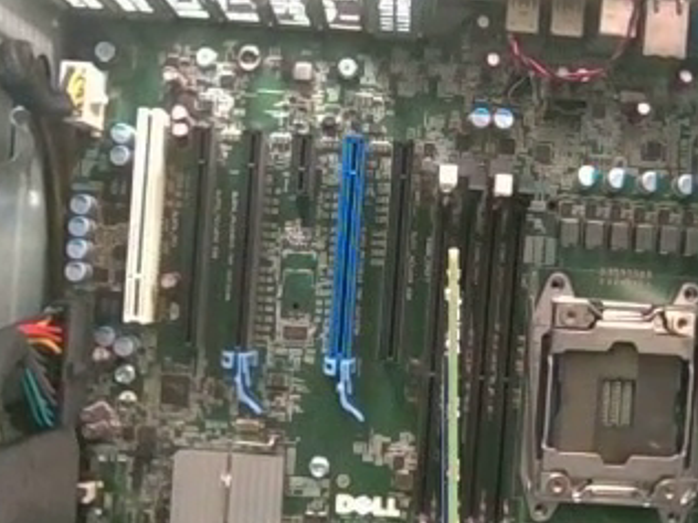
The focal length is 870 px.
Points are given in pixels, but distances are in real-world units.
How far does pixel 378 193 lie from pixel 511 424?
4.31 inches

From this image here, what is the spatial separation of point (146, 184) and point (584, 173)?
176mm

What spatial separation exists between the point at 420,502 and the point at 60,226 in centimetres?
18.4

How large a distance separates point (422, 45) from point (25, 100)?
154 mm

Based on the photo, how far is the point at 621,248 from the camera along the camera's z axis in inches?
13.80

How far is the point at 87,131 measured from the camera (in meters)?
0.357

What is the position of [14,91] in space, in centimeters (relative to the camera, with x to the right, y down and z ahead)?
(-11.4, -5.8, 30.6)

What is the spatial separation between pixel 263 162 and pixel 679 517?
22.5 centimetres

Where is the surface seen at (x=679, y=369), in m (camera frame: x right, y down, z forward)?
(0.136, 0.045, 0.348)

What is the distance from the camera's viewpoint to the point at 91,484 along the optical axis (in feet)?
1.175

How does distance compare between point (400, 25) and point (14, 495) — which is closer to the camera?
point (14, 495)

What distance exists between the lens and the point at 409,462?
0.356 meters

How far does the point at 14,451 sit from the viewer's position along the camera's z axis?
11.19 inches

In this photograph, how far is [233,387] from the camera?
359 millimetres

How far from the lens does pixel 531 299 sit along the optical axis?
0.353m

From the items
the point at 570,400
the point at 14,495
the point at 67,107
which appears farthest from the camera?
the point at 570,400

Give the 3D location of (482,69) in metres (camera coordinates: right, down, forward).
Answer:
(0.055, -0.079, 0.358)

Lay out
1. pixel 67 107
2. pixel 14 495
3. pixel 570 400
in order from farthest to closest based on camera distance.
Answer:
pixel 570 400 > pixel 67 107 > pixel 14 495

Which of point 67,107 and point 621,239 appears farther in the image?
point 621,239

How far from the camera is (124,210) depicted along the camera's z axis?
1.189 ft

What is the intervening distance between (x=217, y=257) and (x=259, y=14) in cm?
9.8

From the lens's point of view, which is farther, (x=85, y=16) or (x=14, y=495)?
(x=85, y=16)

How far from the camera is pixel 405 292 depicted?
0.355 m
